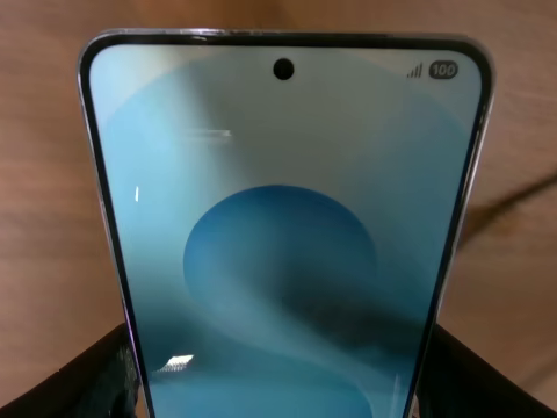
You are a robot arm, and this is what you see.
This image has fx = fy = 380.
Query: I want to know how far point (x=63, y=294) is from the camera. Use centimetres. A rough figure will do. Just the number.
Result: 13
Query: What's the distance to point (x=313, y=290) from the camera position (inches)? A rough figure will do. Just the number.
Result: 3
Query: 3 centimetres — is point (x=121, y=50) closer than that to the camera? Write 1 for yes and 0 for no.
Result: 0
